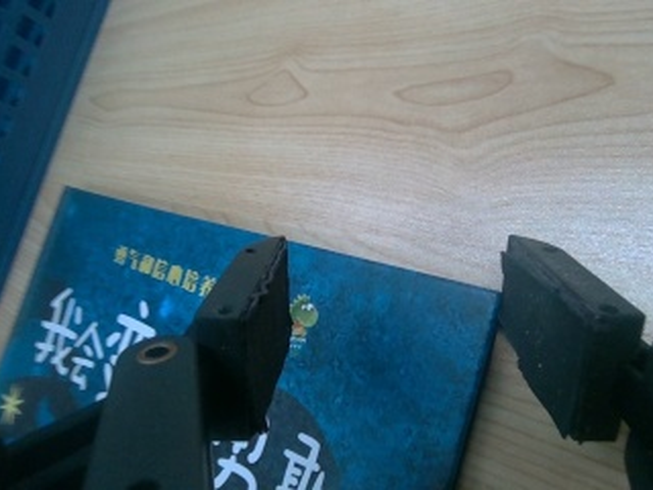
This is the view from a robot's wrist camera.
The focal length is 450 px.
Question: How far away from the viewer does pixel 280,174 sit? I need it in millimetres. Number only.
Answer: 163

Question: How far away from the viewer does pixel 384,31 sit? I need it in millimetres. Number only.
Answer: 153

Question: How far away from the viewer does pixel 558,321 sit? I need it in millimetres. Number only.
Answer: 70

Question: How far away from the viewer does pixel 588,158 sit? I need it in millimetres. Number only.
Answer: 106

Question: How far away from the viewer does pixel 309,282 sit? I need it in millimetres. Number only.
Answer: 131

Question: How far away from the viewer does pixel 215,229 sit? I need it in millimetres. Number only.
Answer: 166

